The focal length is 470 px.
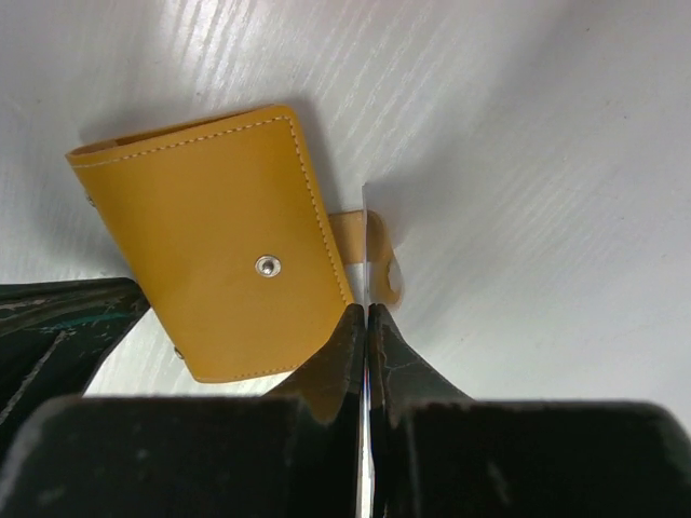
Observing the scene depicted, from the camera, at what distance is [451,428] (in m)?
0.032

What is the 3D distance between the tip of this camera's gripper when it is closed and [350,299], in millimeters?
25

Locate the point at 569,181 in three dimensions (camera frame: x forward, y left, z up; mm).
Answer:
(155, -77, 26)

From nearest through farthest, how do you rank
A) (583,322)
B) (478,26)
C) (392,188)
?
1. (478,26)
2. (392,188)
3. (583,322)

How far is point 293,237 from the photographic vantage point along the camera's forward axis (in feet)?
0.530

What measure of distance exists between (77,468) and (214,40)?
0.137 meters

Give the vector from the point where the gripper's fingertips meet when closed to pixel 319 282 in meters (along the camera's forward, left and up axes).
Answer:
(0.021, 0.016, 0.009)

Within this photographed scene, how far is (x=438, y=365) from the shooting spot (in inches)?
8.05

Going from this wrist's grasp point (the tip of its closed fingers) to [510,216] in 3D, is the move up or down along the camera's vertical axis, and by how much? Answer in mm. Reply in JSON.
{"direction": "up", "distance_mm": 33}

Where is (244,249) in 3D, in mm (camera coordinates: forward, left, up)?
(164, 35, 3)

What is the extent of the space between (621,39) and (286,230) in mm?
118

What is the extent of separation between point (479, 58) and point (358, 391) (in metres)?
0.107

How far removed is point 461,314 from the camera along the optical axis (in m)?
0.189

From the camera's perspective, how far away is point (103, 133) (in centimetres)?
16.0

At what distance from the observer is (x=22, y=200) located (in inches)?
6.95

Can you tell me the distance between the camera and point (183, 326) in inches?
7.16

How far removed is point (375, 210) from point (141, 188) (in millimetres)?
77

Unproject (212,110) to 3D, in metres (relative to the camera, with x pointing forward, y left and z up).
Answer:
(0.153, 0.043, 0.048)

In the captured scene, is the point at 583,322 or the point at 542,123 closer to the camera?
the point at 542,123

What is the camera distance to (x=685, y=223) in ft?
0.523

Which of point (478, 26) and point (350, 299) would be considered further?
point (350, 299)

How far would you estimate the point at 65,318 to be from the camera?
0.158m

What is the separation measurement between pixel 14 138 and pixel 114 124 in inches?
1.45

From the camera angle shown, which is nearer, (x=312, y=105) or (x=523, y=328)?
(x=312, y=105)

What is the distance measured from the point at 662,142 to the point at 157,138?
161mm

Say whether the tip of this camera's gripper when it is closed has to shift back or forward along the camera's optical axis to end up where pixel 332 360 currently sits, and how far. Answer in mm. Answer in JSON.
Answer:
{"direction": "back", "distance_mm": 54}

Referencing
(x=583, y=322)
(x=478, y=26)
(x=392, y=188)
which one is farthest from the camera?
(x=583, y=322)
